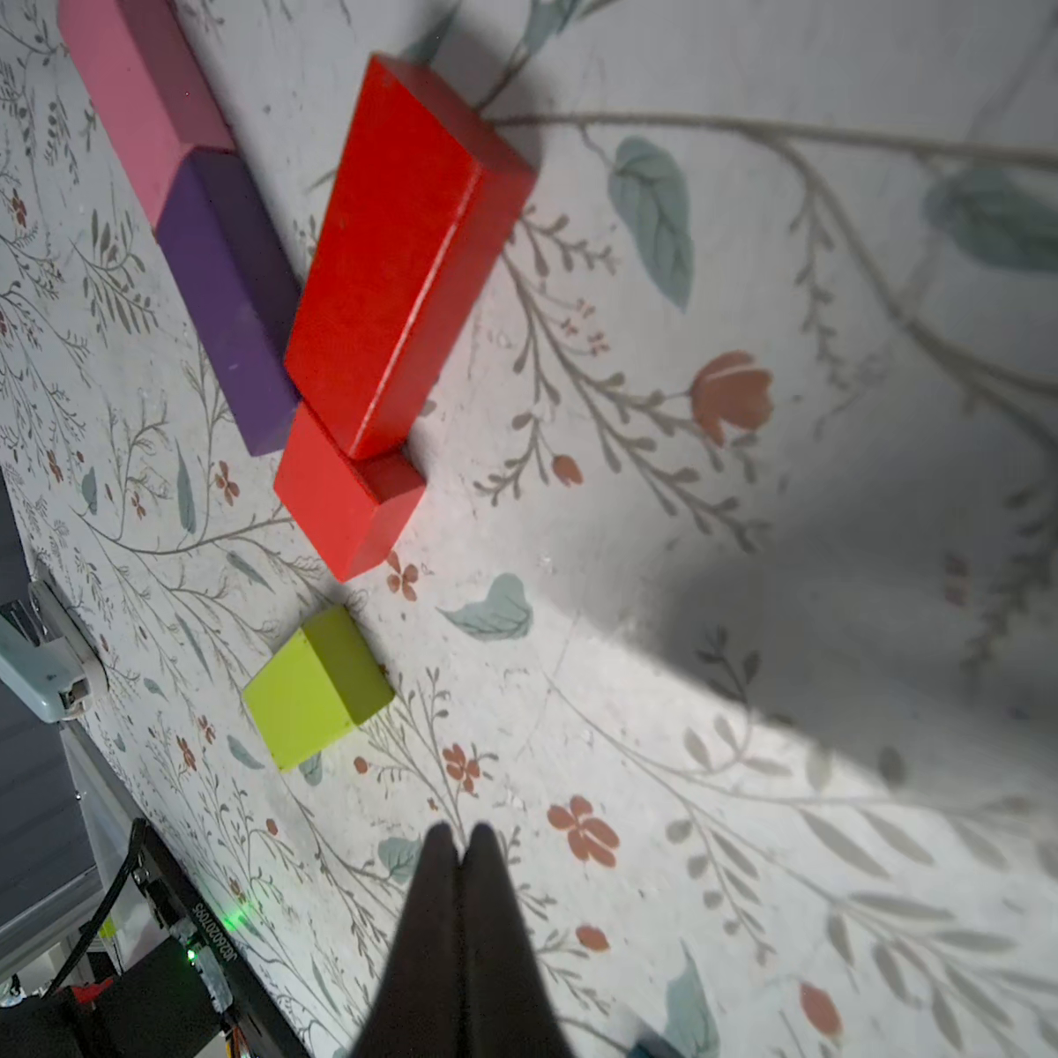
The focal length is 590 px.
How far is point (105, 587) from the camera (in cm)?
32.1
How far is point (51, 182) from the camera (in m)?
0.221
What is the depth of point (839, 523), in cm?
8.1
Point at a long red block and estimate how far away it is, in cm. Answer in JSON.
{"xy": [432, 182], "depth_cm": 9.1}
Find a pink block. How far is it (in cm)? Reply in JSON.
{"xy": [126, 41], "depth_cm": 13.6}
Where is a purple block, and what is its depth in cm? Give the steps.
Position in the image: (220, 244)
Endpoints: (184, 159), (293, 415)
Size in pixels = √((293 - 184)² + (415 - 159)²) = 278 px
Actual size ≈ 5.9 cm
Depth = focal length × actual size / size in pixels = 590 × 5.9 / 278 = 12.5 cm
